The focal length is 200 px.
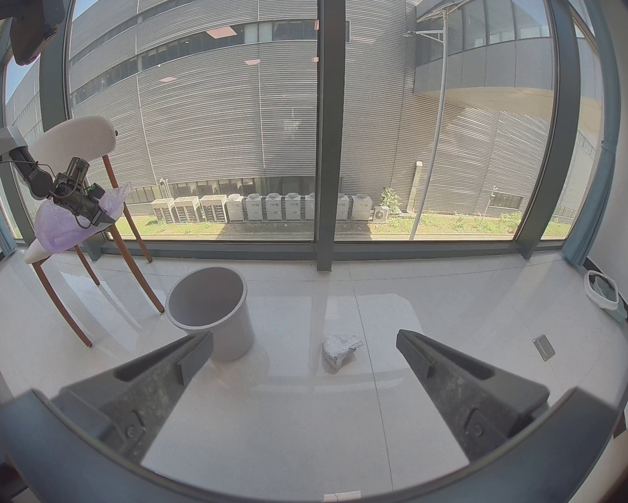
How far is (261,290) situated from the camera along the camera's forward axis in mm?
802

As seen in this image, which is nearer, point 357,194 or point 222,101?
point 222,101

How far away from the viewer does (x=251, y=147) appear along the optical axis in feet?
2.399

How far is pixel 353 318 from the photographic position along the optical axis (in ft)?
2.296

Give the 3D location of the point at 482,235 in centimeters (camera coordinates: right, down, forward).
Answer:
(106.6, -8.6, 101.7)

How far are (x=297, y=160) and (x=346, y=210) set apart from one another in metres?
0.321

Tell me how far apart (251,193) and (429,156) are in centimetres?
84.1

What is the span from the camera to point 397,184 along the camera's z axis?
838 mm

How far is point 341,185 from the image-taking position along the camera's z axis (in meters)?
0.835

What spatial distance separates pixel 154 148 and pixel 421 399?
141.2 cm

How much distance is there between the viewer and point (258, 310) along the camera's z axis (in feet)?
2.366

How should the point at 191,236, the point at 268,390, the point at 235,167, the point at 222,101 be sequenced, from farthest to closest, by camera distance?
the point at 191,236 > the point at 235,167 > the point at 222,101 > the point at 268,390

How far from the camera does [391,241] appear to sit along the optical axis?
1018 millimetres

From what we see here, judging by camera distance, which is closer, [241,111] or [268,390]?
[268,390]

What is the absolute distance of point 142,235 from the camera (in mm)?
946

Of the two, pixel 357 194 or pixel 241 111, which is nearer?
pixel 241 111

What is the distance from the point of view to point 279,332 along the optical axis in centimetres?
65.3

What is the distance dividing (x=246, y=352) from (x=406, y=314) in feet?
1.927

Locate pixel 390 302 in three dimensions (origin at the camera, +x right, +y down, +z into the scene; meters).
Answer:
(0.306, 0.206, 0.753)

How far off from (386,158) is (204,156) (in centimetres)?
79.9

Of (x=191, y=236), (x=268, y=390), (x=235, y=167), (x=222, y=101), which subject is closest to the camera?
(x=268, y=390)

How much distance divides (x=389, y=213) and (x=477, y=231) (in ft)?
2.129

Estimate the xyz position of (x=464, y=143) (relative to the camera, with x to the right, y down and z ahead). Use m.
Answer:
(0.714, -0.490, 0.713)
